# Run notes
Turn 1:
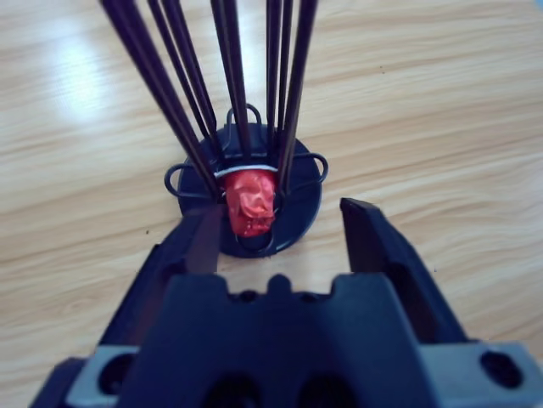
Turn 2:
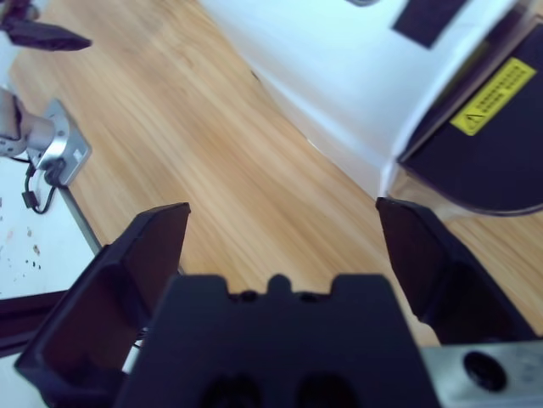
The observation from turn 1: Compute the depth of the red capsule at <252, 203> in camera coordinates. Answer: Around 119 millimetres
